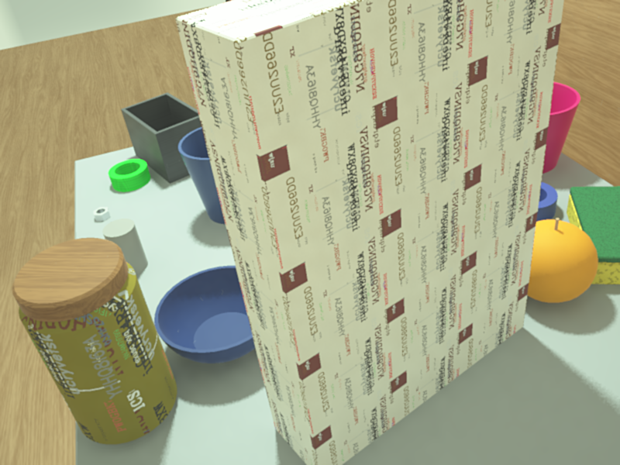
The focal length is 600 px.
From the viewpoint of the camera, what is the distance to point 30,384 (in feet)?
5.552

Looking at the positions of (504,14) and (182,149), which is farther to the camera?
(182,149)

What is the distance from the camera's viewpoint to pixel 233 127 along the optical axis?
0.259m

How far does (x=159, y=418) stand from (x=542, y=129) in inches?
12.83

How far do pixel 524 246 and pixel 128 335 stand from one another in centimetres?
27.5

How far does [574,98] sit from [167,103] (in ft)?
1.629

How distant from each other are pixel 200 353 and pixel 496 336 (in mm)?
222

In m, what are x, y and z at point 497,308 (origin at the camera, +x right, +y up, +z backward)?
(0.136, -0.055, -0.436)

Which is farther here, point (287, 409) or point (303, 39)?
point (287, 409)

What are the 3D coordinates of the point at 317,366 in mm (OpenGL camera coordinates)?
(4, -75, -334)

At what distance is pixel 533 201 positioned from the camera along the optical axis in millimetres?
402

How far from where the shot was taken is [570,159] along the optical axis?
66.9 cm

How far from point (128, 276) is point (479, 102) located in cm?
24.1

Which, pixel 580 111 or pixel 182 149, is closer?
pixel 182 149

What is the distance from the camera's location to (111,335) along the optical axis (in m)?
0.374

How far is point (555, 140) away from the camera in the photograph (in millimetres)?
622

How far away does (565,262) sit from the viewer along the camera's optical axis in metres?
0.454

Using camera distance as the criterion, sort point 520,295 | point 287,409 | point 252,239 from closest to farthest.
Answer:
point 252,239
point 287,409
point 520,295

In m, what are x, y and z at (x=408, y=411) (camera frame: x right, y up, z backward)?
(0.069, -0.125, -0.420)

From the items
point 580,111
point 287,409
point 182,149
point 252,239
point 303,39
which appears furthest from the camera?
point 580,111

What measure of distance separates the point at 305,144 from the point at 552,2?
0.170 meters

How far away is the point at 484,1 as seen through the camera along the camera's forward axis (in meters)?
0.292

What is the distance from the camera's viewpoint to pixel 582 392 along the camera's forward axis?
0.420 meters
